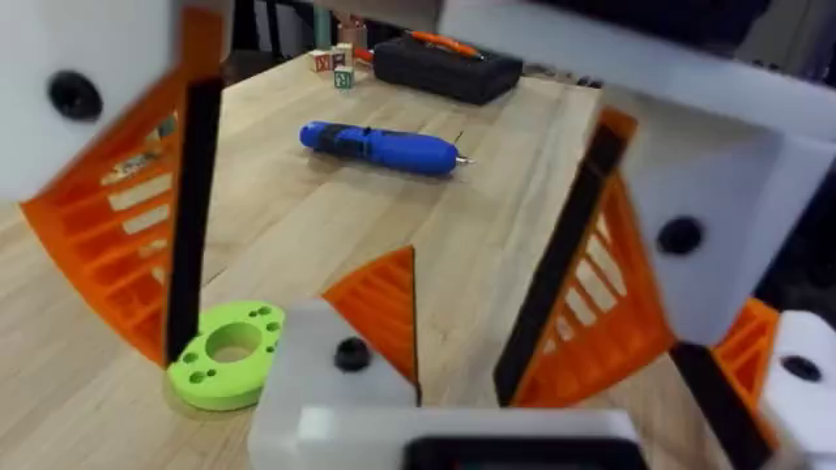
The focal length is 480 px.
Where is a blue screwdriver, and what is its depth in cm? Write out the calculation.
Position in the image: (379, 148)
Opposite edges: (380, 166), (386, 130)
Size in pixels = √((386 - 380)² + (166 - 130)²) = 36 px
Physical size ≈ 4.5 cm
Depth = focal length × physical size / size in pixels = 480 × 4.5 / 36 = 60.0 cm
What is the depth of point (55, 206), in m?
0.14
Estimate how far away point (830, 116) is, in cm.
10.3
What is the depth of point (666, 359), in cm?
36.9
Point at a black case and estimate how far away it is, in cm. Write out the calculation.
Position in the image: (444, 65)
Opposite edges: (374, 57), (513, 85)
Size in pixels = √((513 - 374)² + (85 - 57)²) = 142 px
Physical size ≈ 25.9 cm
Depth = focal length × physical size / size in pixels = 480 × 25.9 / 142 = 87.5 cm
